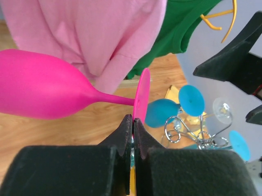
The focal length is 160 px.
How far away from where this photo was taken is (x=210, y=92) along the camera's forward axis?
0.893 metres

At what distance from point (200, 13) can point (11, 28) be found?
1.602ft

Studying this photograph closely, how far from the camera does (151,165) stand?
0.108ft

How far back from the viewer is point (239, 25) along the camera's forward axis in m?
0.723

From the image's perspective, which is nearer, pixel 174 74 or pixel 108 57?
pixel 108 57

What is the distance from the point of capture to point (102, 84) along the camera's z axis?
0.428m

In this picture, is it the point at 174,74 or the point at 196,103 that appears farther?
the point at 174,74

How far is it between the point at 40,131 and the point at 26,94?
380 millimetres

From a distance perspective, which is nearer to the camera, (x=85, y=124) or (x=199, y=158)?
(x=199, y=158)

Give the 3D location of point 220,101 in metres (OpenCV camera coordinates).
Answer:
(0.222, 0.004, 0.405)

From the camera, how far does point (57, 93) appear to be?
0.519ft

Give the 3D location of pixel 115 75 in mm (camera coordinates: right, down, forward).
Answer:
(-44, -57, 382)

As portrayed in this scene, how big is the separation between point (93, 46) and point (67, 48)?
0.616 ft

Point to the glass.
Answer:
(39,90)

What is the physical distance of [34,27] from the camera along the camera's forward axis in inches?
18.25

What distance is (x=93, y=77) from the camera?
610mm

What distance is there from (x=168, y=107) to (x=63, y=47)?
1.368 feet

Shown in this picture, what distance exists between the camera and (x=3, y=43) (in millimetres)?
493
